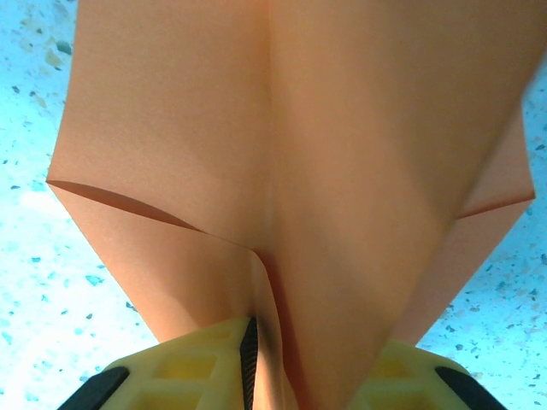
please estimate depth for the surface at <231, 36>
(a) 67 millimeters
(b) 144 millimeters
(a)

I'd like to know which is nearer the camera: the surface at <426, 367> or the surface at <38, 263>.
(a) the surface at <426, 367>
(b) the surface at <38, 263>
(a)

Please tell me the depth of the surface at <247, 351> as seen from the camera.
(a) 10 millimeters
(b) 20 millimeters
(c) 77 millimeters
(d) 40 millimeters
(c)

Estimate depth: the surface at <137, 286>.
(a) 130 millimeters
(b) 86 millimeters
(b)

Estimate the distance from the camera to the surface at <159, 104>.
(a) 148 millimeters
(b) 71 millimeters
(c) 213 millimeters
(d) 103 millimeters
(b)

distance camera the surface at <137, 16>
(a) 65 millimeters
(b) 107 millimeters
(a)

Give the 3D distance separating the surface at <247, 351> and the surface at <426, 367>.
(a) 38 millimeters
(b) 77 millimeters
(a)

